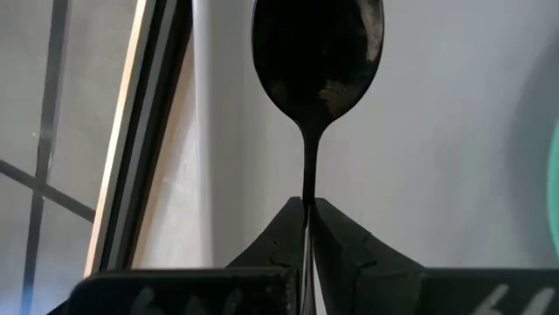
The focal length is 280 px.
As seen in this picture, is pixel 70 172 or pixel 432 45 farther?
pixel 70 172

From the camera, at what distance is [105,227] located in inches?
9.25

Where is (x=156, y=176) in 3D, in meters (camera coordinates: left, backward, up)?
(0.095, -0.214, -0.012)

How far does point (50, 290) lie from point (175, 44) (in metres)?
1.99

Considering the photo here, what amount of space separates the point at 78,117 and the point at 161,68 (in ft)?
4.53

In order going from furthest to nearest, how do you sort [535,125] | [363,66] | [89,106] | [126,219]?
[89,106] > [126,219] > [535,125] > [363,66]

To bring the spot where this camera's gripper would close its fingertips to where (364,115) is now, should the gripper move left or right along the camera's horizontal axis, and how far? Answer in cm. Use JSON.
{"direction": "right", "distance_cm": 3.8}

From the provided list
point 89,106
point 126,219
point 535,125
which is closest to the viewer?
point 535,125

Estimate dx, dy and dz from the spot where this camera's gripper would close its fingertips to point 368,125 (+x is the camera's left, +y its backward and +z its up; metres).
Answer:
(-0.041, -0.057, 0.040)

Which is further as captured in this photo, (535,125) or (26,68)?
(26,68)

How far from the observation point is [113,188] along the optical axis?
8.80 inches

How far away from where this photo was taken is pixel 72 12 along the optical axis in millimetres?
1178

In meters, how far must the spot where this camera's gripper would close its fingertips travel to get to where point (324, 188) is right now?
0.07

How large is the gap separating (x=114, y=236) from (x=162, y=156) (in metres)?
0.09

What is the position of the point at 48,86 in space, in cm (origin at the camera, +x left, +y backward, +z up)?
(107.1, -128.3, 34.0)

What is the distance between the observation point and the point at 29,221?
1490 mm

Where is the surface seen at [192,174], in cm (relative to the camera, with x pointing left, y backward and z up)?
(6.5, -20.6, -1.0)

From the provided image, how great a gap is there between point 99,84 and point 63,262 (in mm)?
978

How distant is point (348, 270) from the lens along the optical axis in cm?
6.2

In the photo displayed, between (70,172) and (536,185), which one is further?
(70,172)

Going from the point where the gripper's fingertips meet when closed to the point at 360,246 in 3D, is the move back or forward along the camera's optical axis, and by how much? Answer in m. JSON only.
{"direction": "back", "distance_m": 0.042}

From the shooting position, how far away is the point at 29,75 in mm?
1299

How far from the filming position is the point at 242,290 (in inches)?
1.38

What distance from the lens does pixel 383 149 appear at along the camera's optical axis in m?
0.17

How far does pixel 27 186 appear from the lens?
1.44m

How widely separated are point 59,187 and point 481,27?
1739 mm

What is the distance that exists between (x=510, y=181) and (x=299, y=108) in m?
0.13
